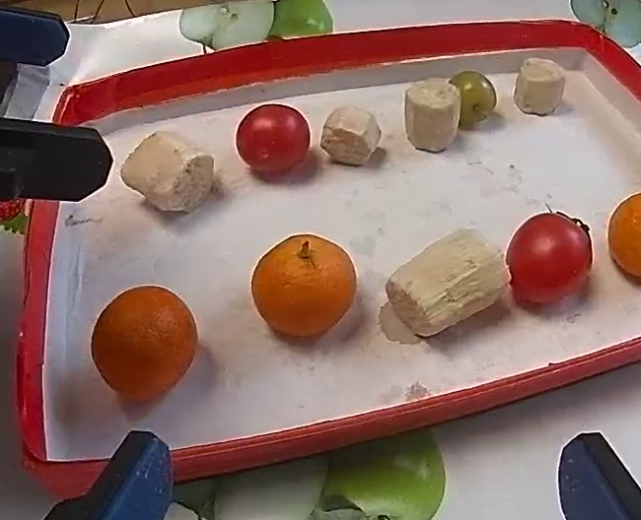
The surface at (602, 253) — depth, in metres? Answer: I'd estimate 0.235 metres.
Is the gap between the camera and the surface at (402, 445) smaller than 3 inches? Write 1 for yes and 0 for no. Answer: 0
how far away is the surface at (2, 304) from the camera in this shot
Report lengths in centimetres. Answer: 22.1 centimetres.
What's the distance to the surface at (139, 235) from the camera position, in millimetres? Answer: Approximately 249 millimetres.
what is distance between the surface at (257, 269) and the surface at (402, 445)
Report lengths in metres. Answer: Close to 0.076 metres.
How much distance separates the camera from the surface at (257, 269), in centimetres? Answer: 20.6 centimetres.
